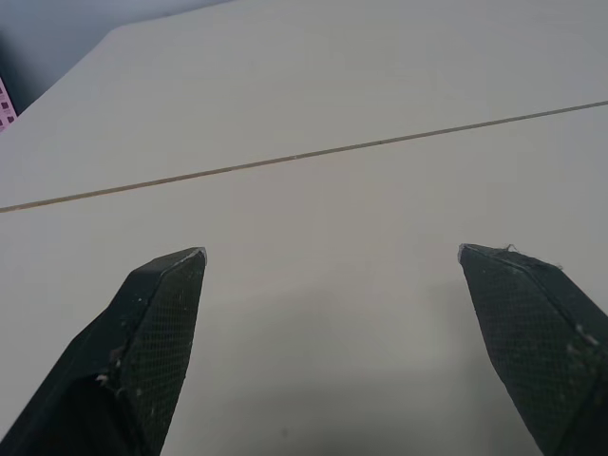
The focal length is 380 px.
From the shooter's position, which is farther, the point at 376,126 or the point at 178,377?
the point at 376,126

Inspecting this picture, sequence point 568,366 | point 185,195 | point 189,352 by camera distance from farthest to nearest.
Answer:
1. point 185,195
2. point 189,352
3. point 568,366

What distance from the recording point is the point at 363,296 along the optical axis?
0.117 meters

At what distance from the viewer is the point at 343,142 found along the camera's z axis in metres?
0.199

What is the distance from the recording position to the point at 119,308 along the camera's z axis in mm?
66

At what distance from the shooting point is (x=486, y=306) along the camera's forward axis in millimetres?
85

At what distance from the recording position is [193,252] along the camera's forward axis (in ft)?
0.306

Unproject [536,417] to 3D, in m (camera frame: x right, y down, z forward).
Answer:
(0.043, 0.035, 0.069)

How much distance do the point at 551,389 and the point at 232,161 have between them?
176 millimetres

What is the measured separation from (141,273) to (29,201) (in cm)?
19.8

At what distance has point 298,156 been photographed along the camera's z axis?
19.7 centimetres

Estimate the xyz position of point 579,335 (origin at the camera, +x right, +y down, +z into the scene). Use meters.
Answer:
(0.044, 0.017, 0.059)

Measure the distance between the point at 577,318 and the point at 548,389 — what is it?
0.014 metres

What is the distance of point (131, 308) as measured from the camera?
0.215 feet

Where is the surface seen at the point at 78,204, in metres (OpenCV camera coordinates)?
(-0.127, -0.013, 0.207)

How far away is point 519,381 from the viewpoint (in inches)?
2.88

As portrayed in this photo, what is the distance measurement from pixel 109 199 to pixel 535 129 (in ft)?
0.733

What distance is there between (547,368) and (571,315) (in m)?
0.011

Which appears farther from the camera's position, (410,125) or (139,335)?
(410,125)

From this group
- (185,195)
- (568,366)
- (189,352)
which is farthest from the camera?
(185,195)

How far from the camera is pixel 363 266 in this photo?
0.425 feet

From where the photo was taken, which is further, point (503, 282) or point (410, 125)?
point (410, 125)

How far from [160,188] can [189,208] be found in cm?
3.1
